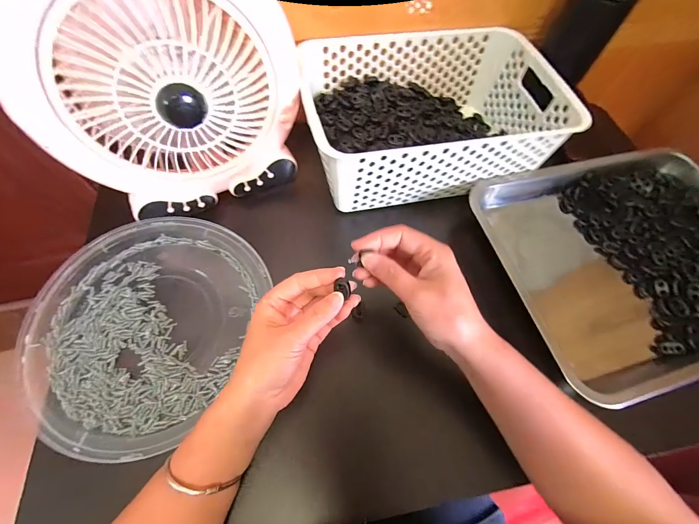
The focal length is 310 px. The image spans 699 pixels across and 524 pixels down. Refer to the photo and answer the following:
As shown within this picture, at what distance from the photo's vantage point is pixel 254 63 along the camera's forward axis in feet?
1.03

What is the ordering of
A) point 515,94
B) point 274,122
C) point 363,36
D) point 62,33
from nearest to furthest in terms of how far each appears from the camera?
point 62,33, point 274,122, point 363,36, point 515,94

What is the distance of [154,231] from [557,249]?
0.50m

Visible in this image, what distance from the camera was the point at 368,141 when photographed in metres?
0.40

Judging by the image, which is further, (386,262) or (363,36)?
(363,36)

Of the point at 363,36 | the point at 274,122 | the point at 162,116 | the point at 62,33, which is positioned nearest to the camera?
the point at 62,33

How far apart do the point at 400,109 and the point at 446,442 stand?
46.8 cm

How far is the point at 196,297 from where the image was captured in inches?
13.50

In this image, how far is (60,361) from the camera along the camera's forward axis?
12.01 inches

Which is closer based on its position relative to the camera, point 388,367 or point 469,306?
point 469,306

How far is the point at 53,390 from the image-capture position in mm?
294

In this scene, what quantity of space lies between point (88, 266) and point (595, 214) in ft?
2.09

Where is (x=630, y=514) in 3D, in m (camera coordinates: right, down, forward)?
(0.211, 0.189, 0.233)

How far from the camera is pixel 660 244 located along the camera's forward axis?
0.40m

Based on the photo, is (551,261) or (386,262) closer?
(386,262)

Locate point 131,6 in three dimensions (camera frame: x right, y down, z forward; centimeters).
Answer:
(-17.0, -19.9, 24.2)

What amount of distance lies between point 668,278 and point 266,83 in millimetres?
532

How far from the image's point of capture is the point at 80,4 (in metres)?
0.23

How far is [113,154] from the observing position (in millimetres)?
321

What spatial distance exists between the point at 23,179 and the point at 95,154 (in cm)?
189.9

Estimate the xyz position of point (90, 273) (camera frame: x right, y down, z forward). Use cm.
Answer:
(-28.9, 1.3, 34.7)

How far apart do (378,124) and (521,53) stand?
23.8 centimetres

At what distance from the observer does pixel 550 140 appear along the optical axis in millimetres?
364
